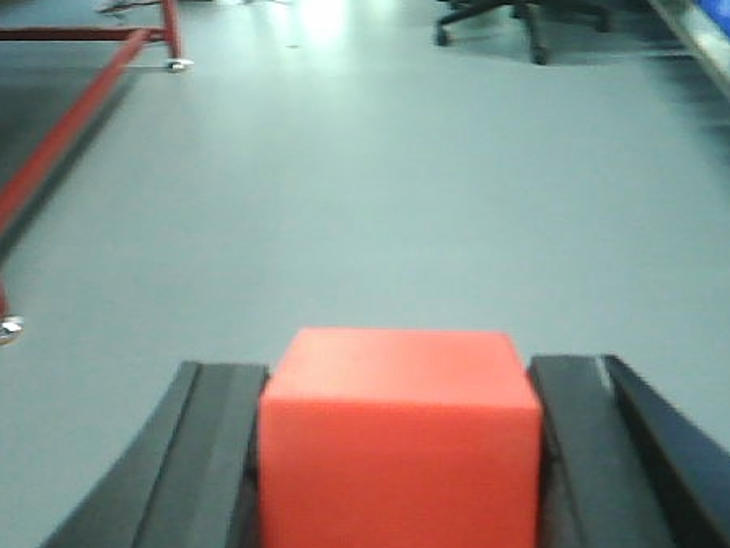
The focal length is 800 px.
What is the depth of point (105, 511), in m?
0.085
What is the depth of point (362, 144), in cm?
232.2
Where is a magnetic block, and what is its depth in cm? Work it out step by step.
Position in the image: (398, 436)
Edges: (259, 470), (536, 470)
Span in pixels = 536 − 259 = 277 px
Physical span ≈ 3.3 cm
Distance from the camera = focal length × physical span ÷ span in pixels = 800 × 3.3 ÷ 277 = 9.5 cm
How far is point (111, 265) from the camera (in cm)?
187.6
